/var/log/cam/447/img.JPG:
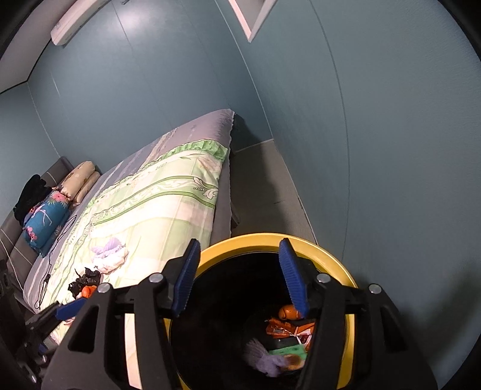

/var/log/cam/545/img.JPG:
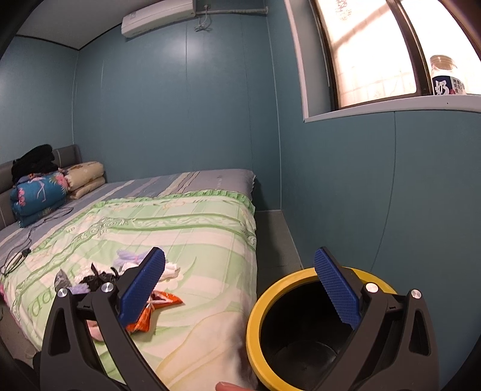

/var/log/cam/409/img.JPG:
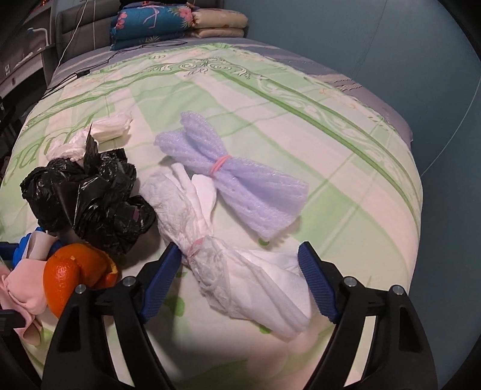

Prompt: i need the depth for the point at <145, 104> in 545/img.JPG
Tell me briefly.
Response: 1608 millimeters or so.

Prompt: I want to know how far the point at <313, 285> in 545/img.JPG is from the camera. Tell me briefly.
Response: Looks like 313 millimeters.

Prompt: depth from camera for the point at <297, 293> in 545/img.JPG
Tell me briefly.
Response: The camera is 309 millimeters from the point at <297, 293> in 545/img.JPG.

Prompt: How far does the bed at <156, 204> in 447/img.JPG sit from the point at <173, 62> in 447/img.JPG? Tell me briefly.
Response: Roughly 1443 millimeters in a straight line.

